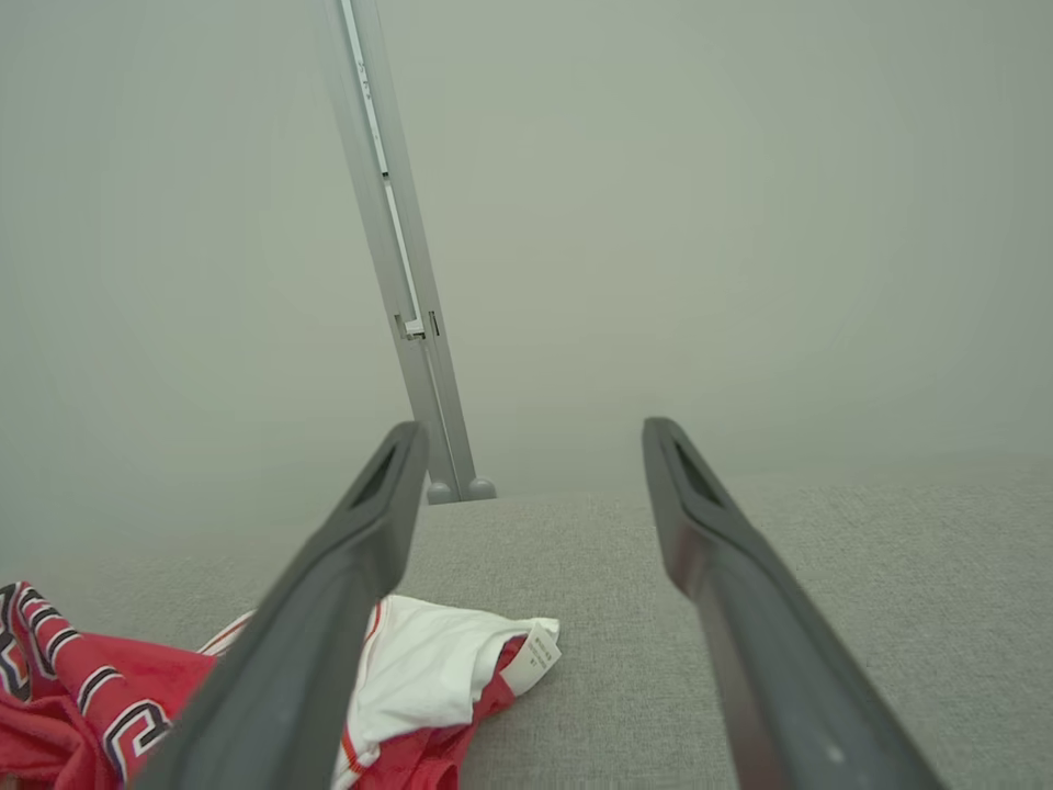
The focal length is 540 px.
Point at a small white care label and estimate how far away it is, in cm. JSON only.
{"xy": [538, 656], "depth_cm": 27.3}
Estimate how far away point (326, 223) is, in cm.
71.6
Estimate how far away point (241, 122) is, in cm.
68.4
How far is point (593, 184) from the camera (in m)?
0.661
